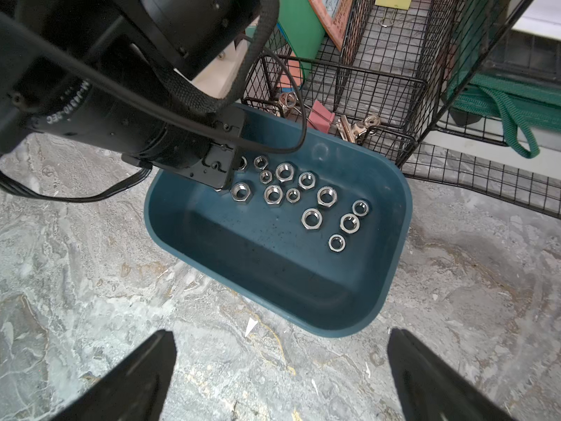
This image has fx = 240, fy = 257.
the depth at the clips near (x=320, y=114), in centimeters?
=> Approximately 29.9 cm
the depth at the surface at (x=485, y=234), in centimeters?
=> Approximately 25.9 cm
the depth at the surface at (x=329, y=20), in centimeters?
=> Approximately 30.1 cm
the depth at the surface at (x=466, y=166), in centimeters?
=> Approximately 27.9 cm
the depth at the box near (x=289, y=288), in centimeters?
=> Approximately 26.1 cm
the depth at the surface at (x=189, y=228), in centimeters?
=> Approximately 28.2 cm
